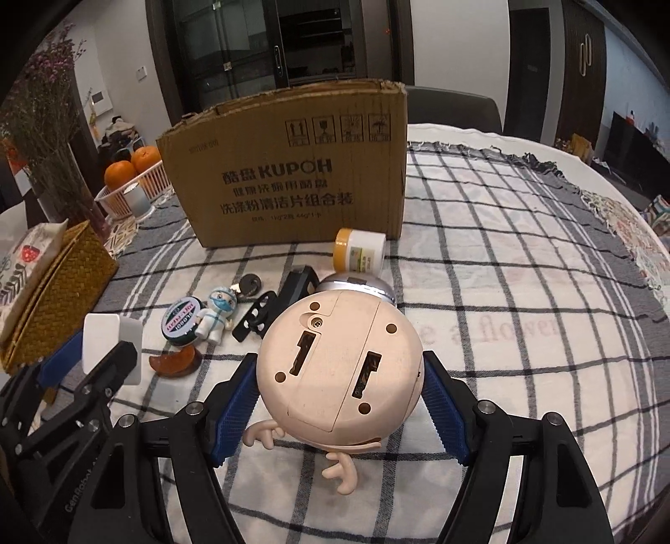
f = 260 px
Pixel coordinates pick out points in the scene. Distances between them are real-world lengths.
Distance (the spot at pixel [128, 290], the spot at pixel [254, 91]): 1.66 m
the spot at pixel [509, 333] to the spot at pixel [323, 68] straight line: 3.75 m
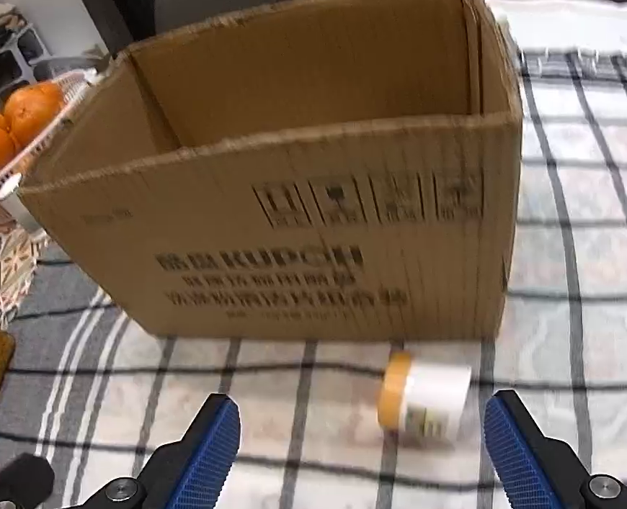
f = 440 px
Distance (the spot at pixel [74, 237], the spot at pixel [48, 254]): 0.25 m
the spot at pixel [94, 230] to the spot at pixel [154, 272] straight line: 0.04 m
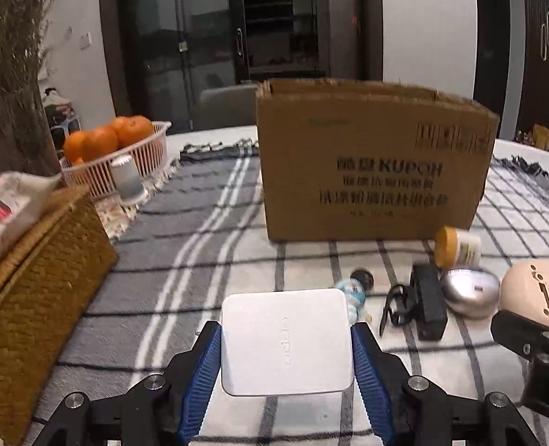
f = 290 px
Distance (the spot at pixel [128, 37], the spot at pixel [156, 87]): 0.41 m
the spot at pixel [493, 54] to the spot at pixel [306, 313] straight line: 3.50 m
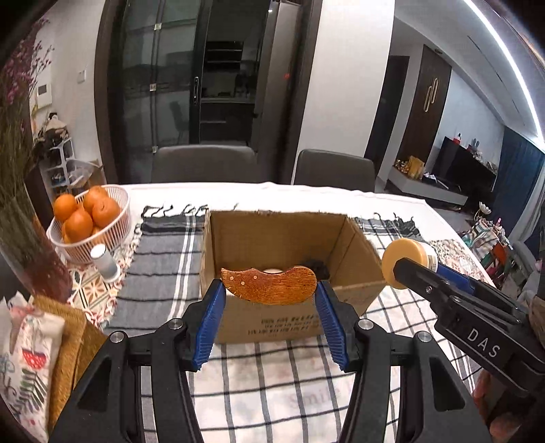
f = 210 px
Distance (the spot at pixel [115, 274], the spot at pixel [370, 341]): 0.45 m
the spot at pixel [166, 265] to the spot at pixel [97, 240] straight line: 0.17 m
